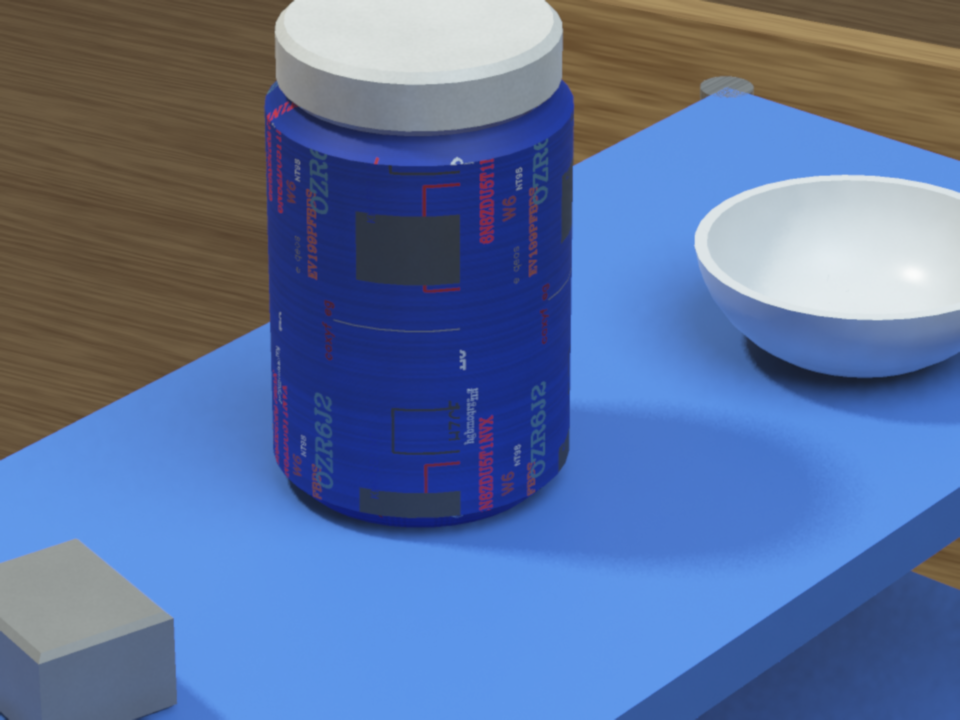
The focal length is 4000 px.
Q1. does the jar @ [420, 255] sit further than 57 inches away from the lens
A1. No.

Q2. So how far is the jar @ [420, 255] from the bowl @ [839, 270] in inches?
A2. 6.9 inches.

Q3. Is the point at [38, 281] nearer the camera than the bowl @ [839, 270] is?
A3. No.

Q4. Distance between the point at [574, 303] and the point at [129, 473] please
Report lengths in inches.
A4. 5.4 inches.

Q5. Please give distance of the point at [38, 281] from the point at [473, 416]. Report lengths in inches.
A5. 112.1 inches.

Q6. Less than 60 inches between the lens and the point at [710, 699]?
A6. Yes.

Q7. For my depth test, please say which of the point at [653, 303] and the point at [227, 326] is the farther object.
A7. The point at [227, 326].

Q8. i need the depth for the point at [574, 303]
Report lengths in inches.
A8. 39.8 inches.

